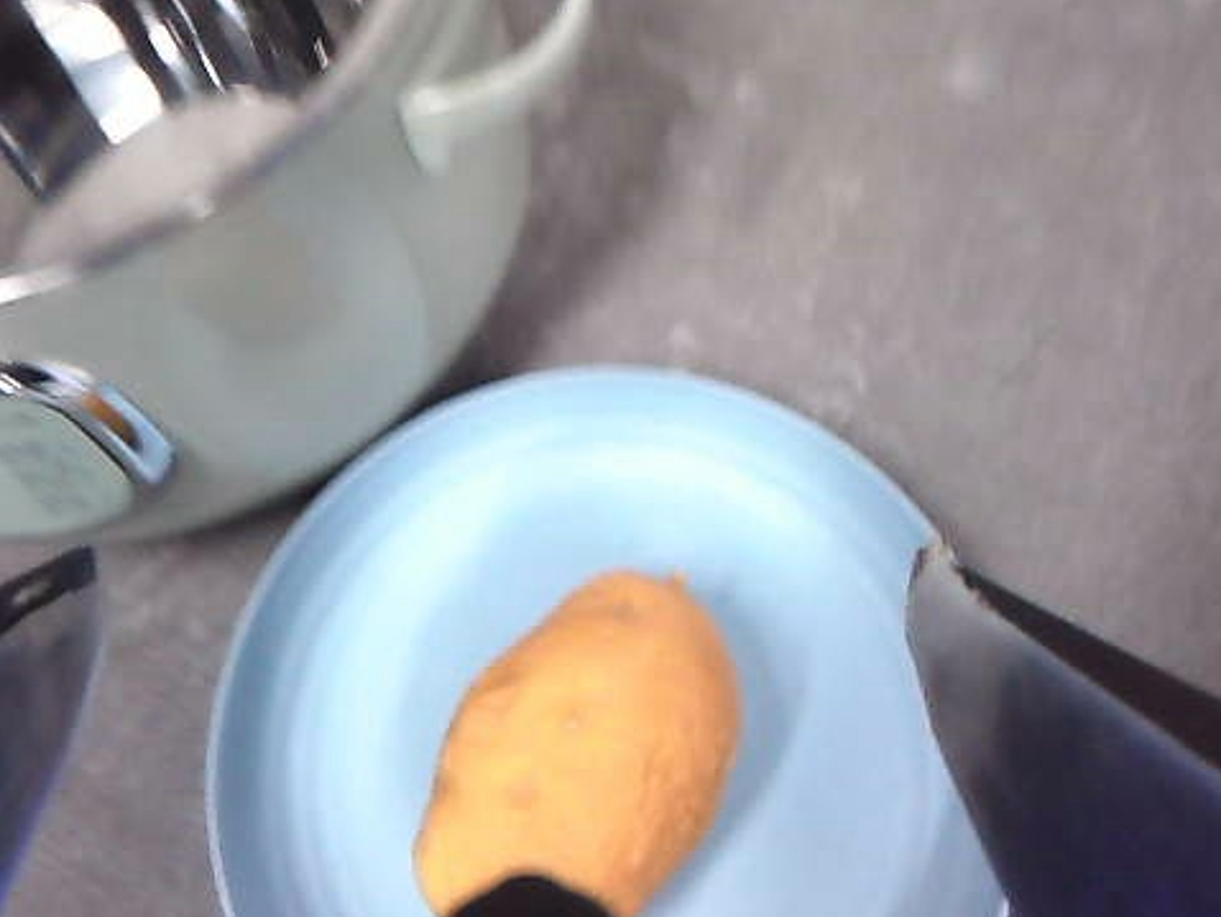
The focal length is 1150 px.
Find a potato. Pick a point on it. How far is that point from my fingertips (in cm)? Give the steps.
Where the fingertips would meet: at (509, 578), depth ~ 13.4 cm
Potato: at (591, 747), depth ~ 25.2 cm
Ahead = object depth - fingertip depth = 25.2 - 13.4 = 11.8 cm
Right of the fingertips ~ 1.8 cm
Down from the fingertips ~ 6.0 cm
Total distance = sqrt(ahead**2 + right**2 + down**2) = sqrt(11.8**2 + 1.8**2 + 6.0**2) = 13.4 cm
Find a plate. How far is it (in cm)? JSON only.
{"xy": [417, 593], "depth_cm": 33.4}
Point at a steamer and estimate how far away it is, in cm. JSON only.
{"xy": [60, 54], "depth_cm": 39.6}
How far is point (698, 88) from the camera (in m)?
0.426
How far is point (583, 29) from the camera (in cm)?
28.1
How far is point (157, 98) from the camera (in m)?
0.415
